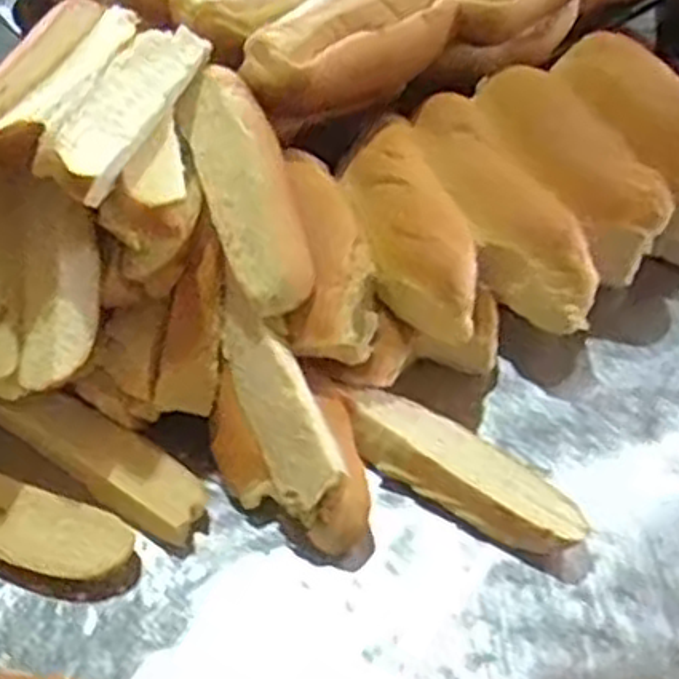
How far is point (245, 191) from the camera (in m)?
0.510
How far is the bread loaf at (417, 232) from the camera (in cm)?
55.8
